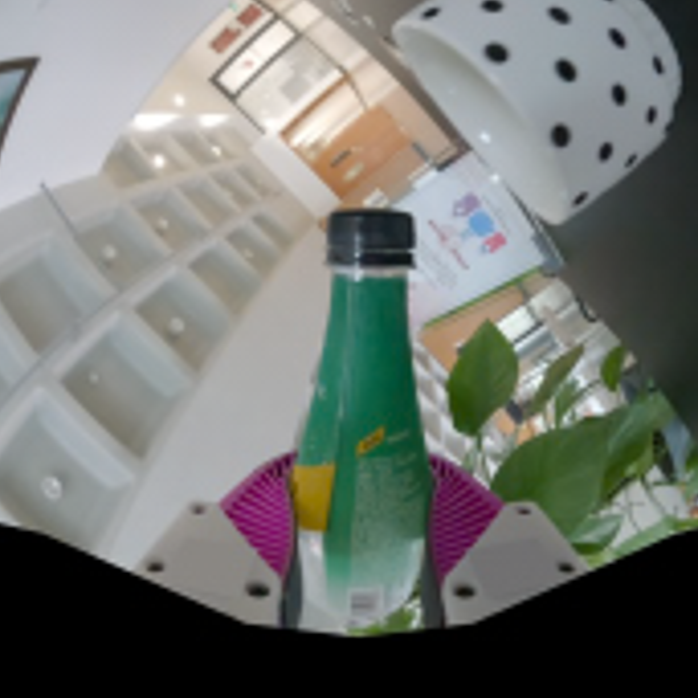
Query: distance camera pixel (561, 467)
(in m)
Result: 0.427 m from the camera.
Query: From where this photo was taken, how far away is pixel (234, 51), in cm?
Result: 452.9 cm, roughly.
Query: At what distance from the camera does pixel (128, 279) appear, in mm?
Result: 3162 mm, roughly.
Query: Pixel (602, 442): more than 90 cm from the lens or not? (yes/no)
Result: no
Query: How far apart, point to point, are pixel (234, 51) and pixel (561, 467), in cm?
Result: It's about 732.3 cm.
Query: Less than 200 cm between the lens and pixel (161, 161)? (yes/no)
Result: no
